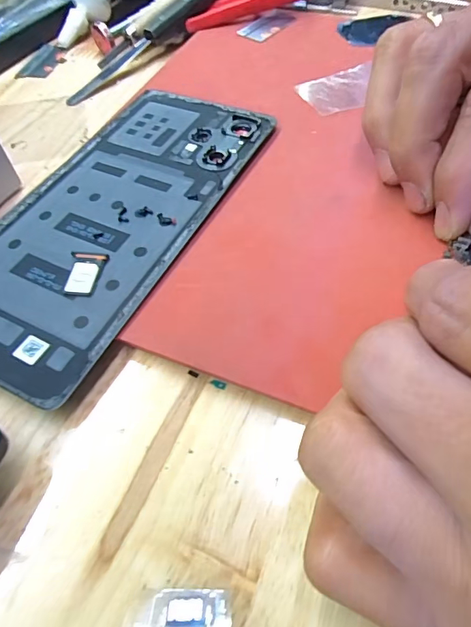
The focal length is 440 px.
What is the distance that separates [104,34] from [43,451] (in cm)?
24.0

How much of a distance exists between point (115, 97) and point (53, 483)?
20.4 cm

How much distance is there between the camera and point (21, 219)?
0.563ft

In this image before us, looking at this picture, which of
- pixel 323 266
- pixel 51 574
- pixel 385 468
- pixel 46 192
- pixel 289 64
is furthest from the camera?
pixel 289 64

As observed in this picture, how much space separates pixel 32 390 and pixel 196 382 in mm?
48

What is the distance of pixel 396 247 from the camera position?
0.158 m

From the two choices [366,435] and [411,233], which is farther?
[411,233]

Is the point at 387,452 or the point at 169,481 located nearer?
the point at 387,452

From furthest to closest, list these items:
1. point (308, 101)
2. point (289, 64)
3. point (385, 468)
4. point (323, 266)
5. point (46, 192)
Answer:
point (289, 64) > point (308, 101) > point (46, 192) > point (323, 266) > point (385, 468)

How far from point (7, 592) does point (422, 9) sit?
14.20 inches

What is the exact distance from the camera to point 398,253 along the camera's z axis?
0.511ft

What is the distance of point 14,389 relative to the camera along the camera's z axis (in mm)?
130

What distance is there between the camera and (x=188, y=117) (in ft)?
0.677

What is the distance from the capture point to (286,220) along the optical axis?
6.67 inches

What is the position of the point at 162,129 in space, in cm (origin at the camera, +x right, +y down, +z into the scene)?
(-3.4, -8.6, 20.3)

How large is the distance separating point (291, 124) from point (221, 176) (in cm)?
5.0

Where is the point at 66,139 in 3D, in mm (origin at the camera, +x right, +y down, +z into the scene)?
(-85, -87, 218)

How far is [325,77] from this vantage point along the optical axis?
228 millimetres

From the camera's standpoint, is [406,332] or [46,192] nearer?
[406,332]

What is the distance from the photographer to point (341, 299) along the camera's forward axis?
5.75 inches

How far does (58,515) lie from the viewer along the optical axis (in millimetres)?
117

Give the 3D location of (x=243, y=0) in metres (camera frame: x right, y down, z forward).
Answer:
(0.004, -0.187, 0.262)

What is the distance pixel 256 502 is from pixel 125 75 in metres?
0.239
